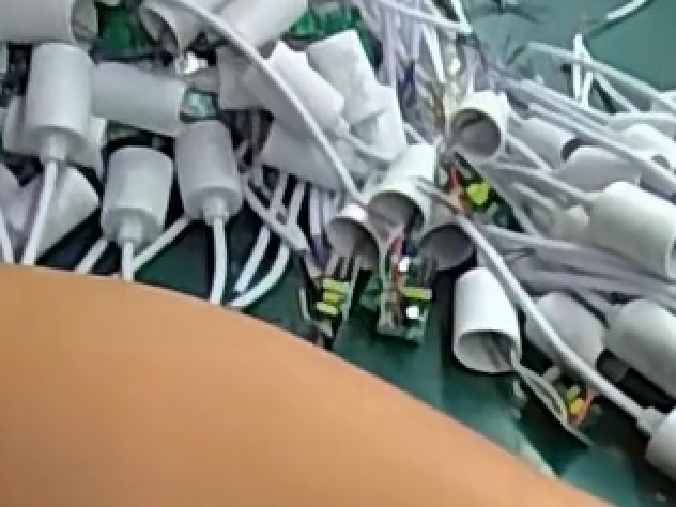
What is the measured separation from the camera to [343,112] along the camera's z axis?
2.063 ft

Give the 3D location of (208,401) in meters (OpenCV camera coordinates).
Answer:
(-0.032, 0.037, 0.328)

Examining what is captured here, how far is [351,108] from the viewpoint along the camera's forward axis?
63.5cm

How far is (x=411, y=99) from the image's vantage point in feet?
2.403

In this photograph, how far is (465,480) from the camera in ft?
1.027

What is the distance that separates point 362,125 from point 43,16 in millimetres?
154

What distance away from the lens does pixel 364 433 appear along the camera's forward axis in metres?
0.322

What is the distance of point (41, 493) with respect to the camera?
325mm

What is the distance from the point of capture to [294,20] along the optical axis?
624mm

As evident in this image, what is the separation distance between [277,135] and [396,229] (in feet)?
0.282

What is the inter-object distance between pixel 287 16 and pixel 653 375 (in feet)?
0.814

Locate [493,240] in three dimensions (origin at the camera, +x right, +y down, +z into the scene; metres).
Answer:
(0.070, -0.006, 0.572)

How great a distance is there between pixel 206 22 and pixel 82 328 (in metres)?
0.297

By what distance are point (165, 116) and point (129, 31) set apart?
0.043 m

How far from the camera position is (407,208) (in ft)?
1.938

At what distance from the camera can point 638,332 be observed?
1.678 feet

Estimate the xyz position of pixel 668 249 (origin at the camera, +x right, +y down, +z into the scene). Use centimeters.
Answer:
(13.5, -0.2, 51.1)

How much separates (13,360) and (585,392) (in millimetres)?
260
